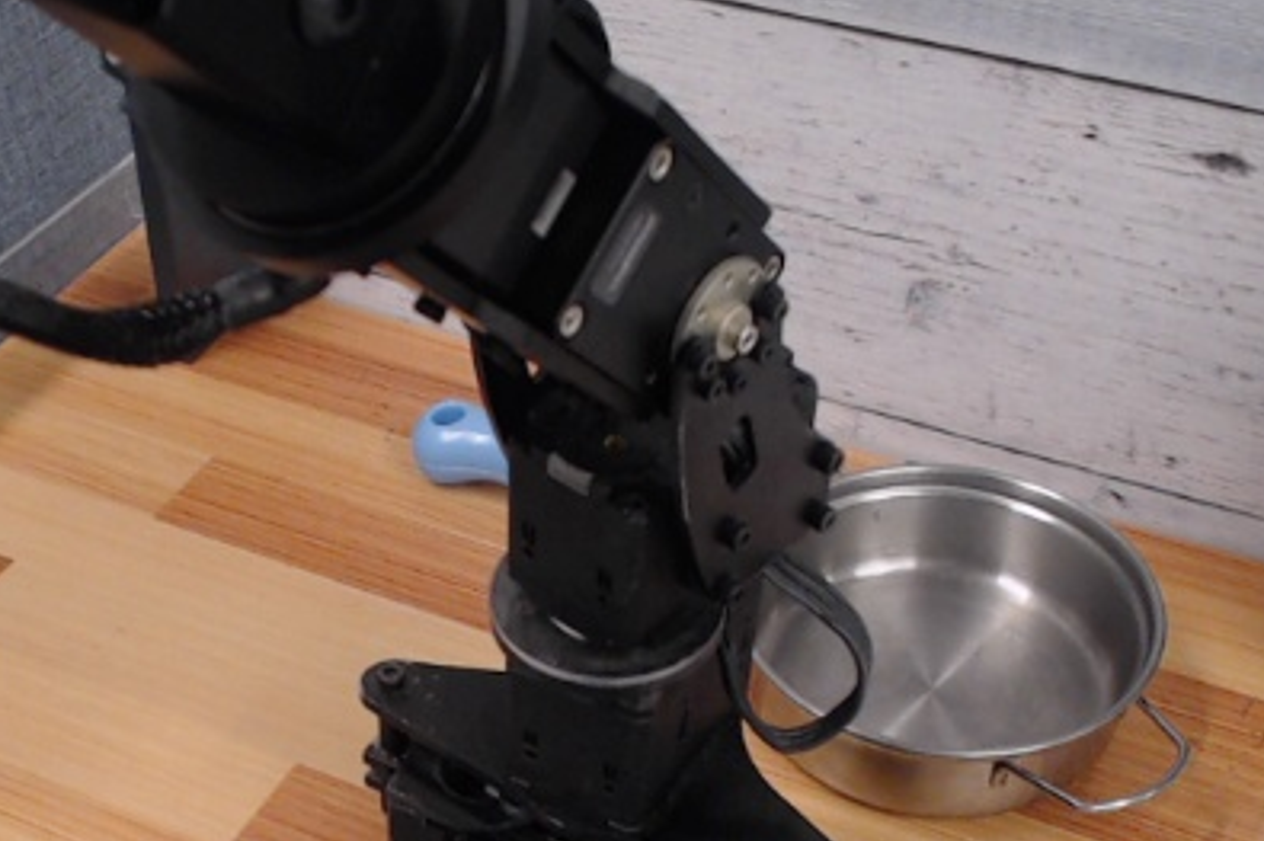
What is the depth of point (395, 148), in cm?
20.1
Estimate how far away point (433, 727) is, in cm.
36.7
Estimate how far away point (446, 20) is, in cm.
19.6
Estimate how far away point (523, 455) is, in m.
0.304
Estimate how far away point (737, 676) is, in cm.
36.3
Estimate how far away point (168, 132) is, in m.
0.210
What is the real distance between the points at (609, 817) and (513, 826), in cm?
3.4
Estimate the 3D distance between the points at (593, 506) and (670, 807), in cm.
7.5
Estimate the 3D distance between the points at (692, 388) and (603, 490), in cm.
3.0
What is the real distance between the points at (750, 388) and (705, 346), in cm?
1.8
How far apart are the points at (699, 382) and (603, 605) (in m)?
0.051
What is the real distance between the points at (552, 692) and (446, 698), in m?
0.044
